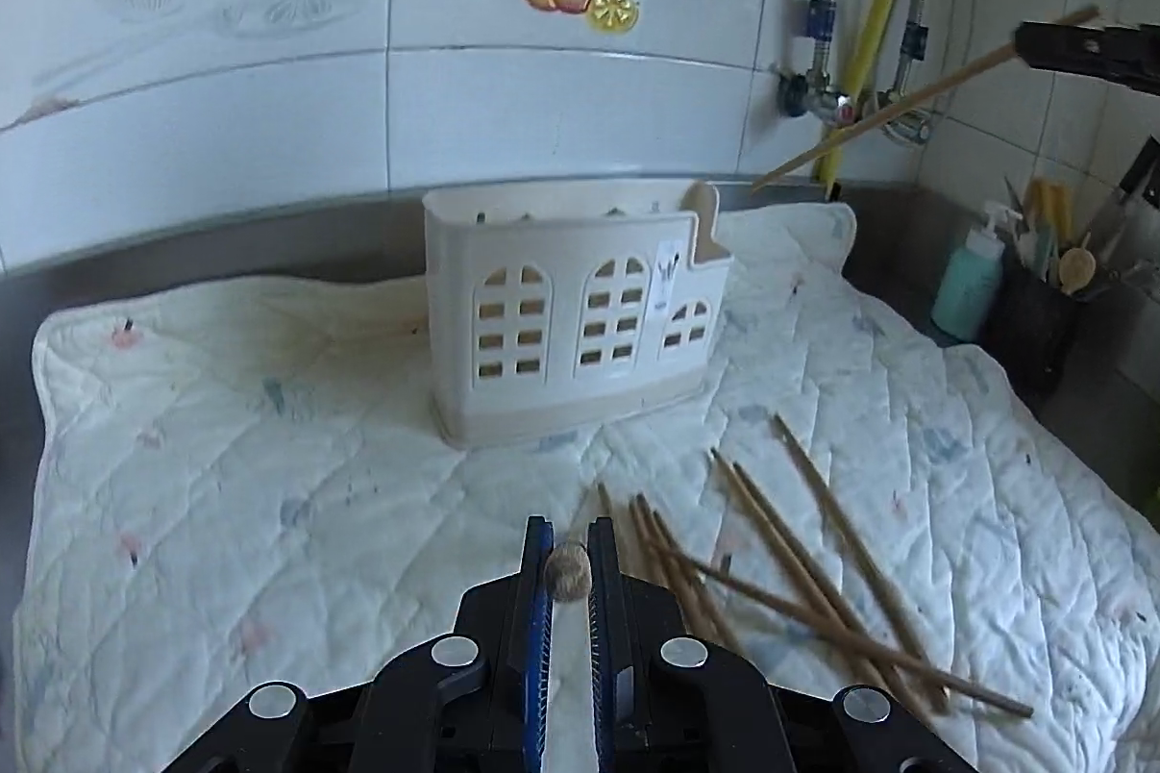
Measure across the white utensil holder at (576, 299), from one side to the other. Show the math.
True size ~ 15.5 cm
Edge pixels: (571, 180), (590, 422)
Size in the image = sqrt((590 - 571)**2 + (422 - 180)**2) = 243 px
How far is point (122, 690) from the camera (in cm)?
18.8
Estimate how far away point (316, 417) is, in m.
0.364
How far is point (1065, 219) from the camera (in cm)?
48.6
